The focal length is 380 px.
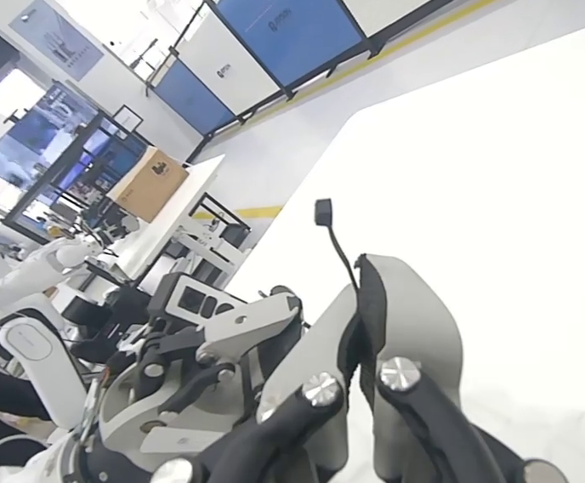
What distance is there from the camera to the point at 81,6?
4593 mm

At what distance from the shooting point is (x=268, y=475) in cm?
7.0

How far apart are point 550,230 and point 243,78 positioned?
4.230 meters

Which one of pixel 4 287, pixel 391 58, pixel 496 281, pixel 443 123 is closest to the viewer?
pixel 496 281

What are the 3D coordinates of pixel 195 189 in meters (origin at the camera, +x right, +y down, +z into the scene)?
(-0.360, -0.197, 1.705)

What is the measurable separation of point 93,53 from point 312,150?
9.296ft

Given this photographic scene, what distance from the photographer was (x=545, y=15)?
1642 mm

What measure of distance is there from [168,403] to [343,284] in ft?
0.821

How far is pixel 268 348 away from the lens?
0.212 meters

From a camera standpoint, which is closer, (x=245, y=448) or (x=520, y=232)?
(x=245, y=448)

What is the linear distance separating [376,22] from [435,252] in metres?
2.881

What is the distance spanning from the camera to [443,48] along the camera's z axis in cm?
221.3

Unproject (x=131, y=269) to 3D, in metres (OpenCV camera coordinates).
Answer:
(-0.570, 0.122, 1.614)

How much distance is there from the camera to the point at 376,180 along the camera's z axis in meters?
0.513

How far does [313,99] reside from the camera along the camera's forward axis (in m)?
3.433

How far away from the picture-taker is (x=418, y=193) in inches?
16.63

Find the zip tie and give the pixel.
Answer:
(333, 235)

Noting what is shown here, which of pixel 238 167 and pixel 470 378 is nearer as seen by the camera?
pixel 470 378
